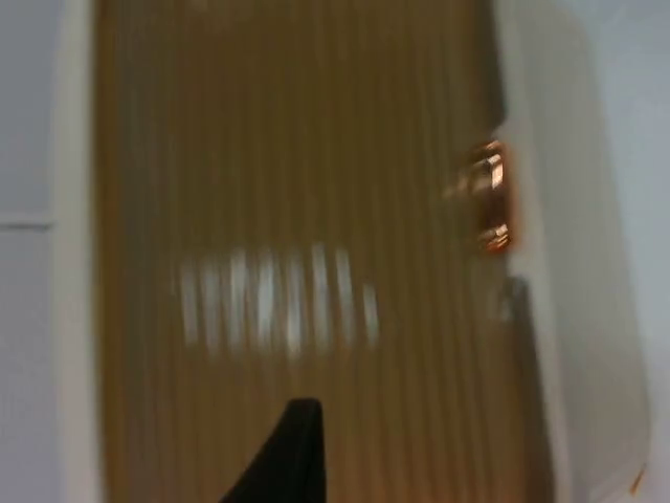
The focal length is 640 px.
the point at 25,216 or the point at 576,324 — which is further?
the point at 25,216

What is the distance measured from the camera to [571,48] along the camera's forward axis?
368 millimetres

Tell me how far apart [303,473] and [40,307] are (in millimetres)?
461

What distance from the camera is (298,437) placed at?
10.0cm

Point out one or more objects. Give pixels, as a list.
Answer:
- lid (292,209)
- latch (488,194)

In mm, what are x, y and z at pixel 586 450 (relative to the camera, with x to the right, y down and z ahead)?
(136, 103, 357)

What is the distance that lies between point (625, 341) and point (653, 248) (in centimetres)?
5.1

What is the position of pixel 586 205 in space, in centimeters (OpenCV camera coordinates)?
(13.8, -3.2, 36.0)

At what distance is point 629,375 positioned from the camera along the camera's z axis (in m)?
0.342

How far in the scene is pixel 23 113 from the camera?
470 mm

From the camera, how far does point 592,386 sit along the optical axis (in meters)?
0.355

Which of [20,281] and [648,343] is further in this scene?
[20,281]

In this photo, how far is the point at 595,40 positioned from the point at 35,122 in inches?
15.15

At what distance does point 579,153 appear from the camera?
1.189ft

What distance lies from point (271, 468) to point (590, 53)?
13.62 inches

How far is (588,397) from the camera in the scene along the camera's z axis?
35.6 centimetres

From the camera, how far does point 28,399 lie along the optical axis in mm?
494

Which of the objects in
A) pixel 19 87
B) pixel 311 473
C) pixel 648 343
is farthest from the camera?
pixel 19 87
